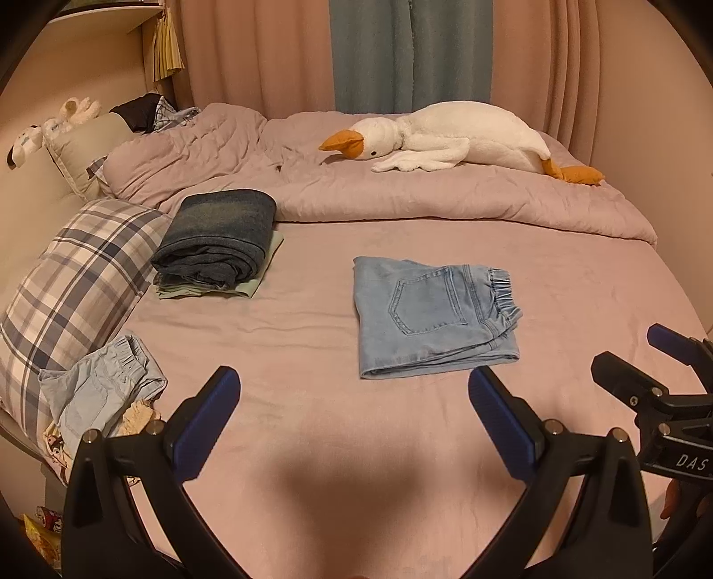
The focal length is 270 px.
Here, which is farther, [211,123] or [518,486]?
[211,123]

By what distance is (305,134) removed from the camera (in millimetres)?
885

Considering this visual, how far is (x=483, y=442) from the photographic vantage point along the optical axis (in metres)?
0.26

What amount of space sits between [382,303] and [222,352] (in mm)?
253

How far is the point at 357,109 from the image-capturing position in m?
1.10

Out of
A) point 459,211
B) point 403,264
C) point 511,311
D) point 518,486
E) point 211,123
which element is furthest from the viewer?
point 211,123

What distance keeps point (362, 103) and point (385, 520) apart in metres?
1.41

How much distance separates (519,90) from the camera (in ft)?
3.03

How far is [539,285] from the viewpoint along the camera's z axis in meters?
0.43

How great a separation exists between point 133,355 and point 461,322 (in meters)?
0.51

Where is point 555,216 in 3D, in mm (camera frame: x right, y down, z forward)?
(496, -185, 535)

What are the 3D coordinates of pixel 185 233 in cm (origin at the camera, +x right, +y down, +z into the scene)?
(-30.9, -10.3, 41.2)

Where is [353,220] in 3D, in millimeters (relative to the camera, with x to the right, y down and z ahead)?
(-9, -156, 600)

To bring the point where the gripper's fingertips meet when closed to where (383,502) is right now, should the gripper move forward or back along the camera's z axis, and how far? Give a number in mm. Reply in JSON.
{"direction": "forward", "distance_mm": 93}

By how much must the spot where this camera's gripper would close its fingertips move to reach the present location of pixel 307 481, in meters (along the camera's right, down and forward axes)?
(-0.055, 0.176, 0.113)

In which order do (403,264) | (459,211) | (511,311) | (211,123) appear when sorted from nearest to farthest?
(511,311)
(403,264)
(459,211)
(211,123)

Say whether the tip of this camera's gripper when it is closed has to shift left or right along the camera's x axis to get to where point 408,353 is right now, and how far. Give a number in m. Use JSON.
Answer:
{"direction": "right", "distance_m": 0.062}

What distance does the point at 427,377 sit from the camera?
33.3 centimetres

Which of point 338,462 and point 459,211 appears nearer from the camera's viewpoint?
point 338,462

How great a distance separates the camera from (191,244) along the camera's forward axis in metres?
0.39

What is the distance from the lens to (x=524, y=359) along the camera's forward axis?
13.10 inches

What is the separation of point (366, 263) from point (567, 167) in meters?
0.81

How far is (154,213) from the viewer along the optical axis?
1.761 ft

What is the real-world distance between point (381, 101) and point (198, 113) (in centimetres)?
85.5

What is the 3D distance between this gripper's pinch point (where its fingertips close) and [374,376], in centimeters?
22.1

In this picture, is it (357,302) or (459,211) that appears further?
(459,211)

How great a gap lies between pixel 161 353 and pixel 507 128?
3.227 feet
